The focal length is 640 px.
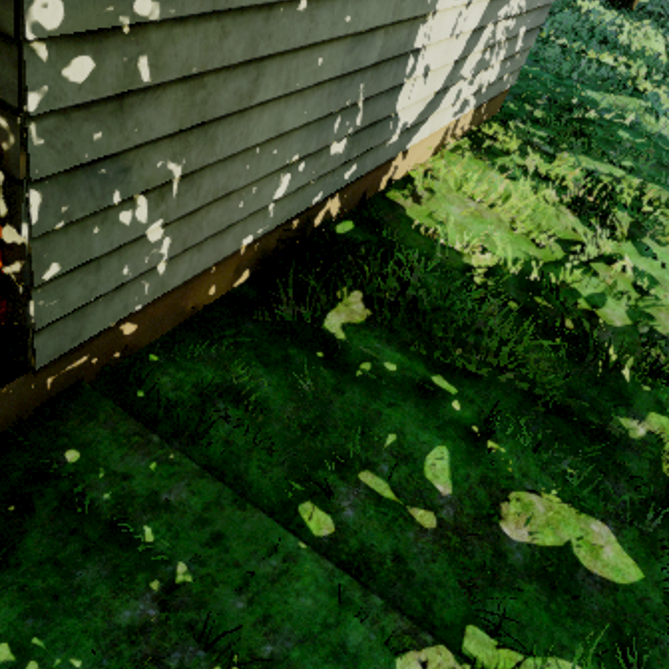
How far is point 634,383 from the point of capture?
5.15 meters

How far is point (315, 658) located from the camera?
267cm

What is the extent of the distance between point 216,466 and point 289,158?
6.81 feet

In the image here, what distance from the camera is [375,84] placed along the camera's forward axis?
4.86m

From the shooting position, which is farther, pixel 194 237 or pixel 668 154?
pixel 668 154

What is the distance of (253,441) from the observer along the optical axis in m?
3.52

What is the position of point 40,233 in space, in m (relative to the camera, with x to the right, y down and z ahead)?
(-1.21, -0.41, 2.52)

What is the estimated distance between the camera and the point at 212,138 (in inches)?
130

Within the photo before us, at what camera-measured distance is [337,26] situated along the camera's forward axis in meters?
3.89

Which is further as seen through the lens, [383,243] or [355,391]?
[383,243]

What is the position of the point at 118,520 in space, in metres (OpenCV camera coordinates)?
(-1.03, 0.89, 2.85)

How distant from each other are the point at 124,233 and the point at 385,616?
2.20m

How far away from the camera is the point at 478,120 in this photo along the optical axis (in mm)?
8554

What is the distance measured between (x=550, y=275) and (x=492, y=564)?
3.19 meters

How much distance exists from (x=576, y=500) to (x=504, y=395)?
0.87 metres

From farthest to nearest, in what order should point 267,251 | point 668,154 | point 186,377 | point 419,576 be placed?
point 668,154
point 267,251
point 186,377
point 419,576

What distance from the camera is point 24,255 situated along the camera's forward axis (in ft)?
8.32

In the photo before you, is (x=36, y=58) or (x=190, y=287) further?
(x=190, y=287)

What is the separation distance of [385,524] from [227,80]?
2393 mm

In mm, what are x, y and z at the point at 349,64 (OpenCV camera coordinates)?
(65, -1713, 4293)

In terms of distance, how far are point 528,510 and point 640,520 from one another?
2.46ft

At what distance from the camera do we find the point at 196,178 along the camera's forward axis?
3.37 meters

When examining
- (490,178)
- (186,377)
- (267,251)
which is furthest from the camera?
(490,178)
